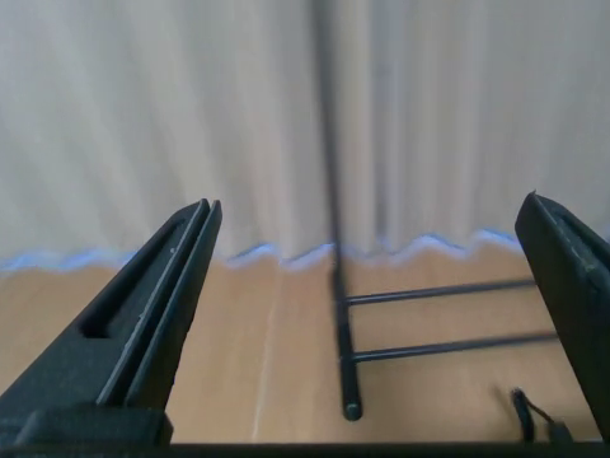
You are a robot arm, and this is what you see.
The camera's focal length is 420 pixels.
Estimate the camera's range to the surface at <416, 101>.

around 889 mm

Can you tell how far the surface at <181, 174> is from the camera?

around 1087 mm

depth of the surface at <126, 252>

around 1235 mm

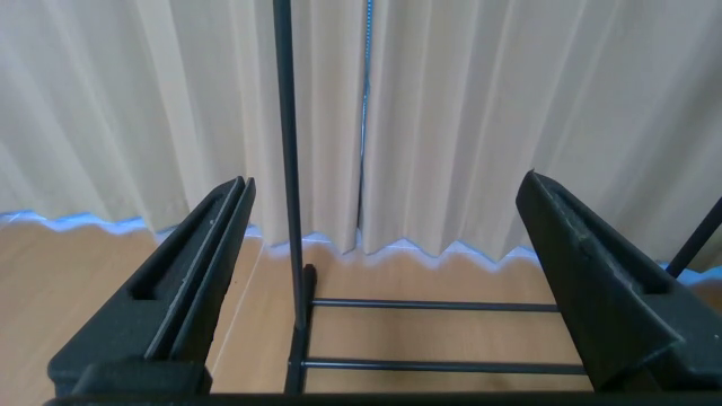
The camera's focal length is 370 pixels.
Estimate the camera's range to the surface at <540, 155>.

around 834 mm

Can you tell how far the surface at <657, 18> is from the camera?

around 667 mm

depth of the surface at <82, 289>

around 937 mm

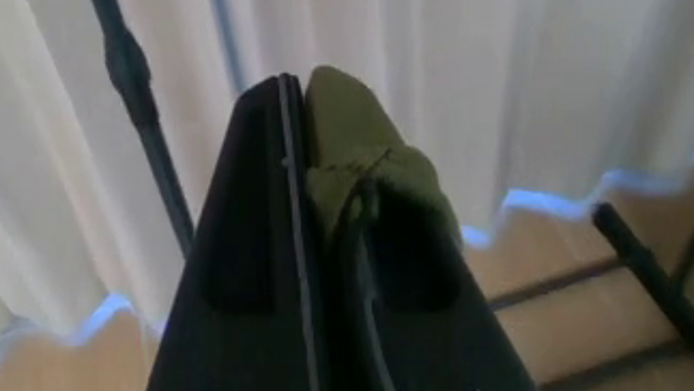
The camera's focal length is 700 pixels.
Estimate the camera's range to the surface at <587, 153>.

around 1300 mm

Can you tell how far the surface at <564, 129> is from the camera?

around 1251 mm

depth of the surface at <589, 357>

around 1252 mm

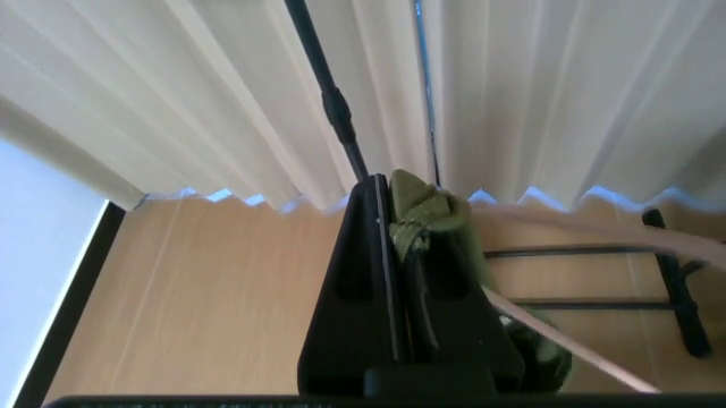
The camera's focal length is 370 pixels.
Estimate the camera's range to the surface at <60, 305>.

around 1364 mm

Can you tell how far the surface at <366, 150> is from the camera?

around 1048 mm

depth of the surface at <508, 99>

around 803 mm

